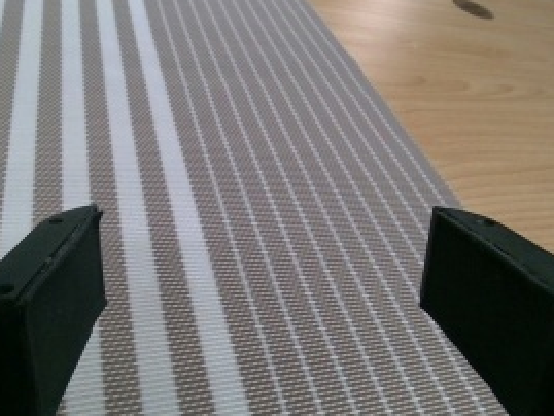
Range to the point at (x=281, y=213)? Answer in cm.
21 centimeters

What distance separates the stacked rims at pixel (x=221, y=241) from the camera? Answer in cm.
not in this picture

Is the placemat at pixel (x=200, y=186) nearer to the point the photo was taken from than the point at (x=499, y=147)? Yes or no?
yes

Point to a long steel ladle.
not in this picture

